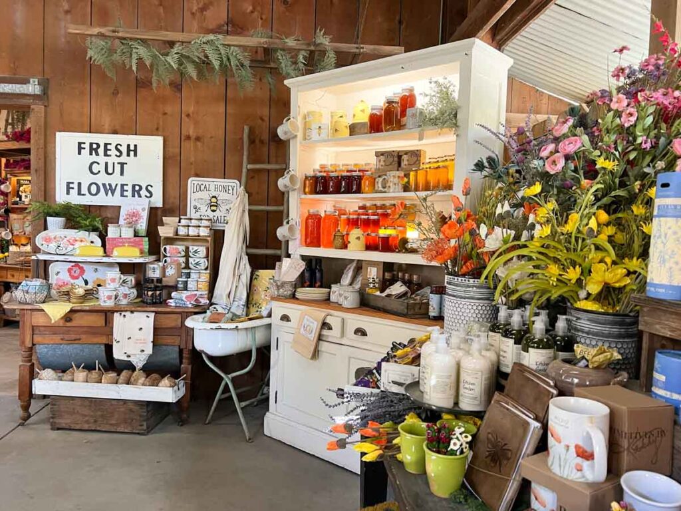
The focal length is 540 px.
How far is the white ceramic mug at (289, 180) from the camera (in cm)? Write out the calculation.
Opposite edges: (288, 169), (288, 192)
Physical span ≈ 14.4 cm
Span in pixels = 192 − 169 = 23 px
Depth = focal length × physical span ÷ span in pixels = 540 × 14.4 ÷ 23 = 338.1 cm
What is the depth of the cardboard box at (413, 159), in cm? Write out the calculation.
Opposite edges: (399, 160), (424, 160)
Physical span ≈ 14.3 cm
Span in pixels = 424 − 399 = 25 px
Depth = focal length × physical span ÷ span in pixels = 540 × 14.3 ÷ 25 = 308.9 cm
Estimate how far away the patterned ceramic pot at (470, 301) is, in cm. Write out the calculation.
Opposite edges: (450, 275), (450, 335)
Physical span ≈ 18.9 cm
Span in pixels = 335 − 275 = 60 px
Depth = focal length × physical span ÷ span in pixels = 540 × 18.9 ÷ 60 = 170.1 cm
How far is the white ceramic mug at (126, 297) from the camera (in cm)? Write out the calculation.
Opposite edges: (116, 294), (137, 294)
Physical span ≈ 14.0 cm
Span in pixels = 137 − 116 = 21 px
Depth = focal length × physical span ÷ span in pixels = 540 × 14.0 ÷ 21 = 360.0 cm
